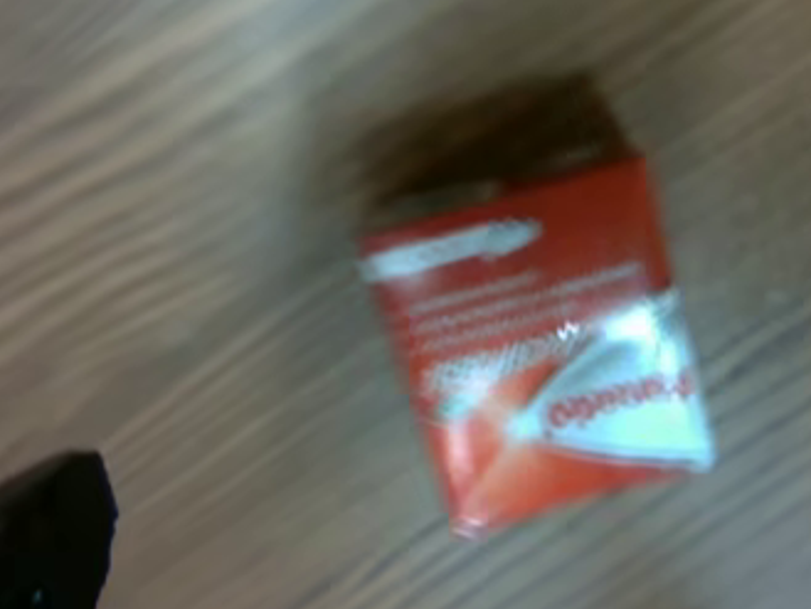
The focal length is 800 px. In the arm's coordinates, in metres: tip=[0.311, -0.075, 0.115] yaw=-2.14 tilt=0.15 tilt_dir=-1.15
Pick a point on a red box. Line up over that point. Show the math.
Red box: pixel (523, 284)
Going straight down, the gripper lands at: (449, 232)
Error right in the picture ≈ 0.018 m
Error up in the picture ≈ -0.013 m
Picture right, in the arm's axes = (cos(yaw), sin(yaw)) = (cos(-2.14), sin(-2.14)) = (-0.539, -0.842)
Picture up, in the arm's axes = (-sin(yaw), cos(yaw)) = (0.842, -0.539)
Move = error right * picture right + error up * picture up = 0.018 * (-0.539, -0.842) + (-0.013) * (0.842, -0.539) = (-0.021, -0.008) m
Goal = tip + move = (0.311, -0.075) + (-0.021, -0.008) = (0.290, -0.083) m
Length of the move = sqrt((-0.021)^2 + (-0.008)^2) = 0.022 m
Lined up before the move (within 0.02 m)? 0.022 >= 0.02, so no
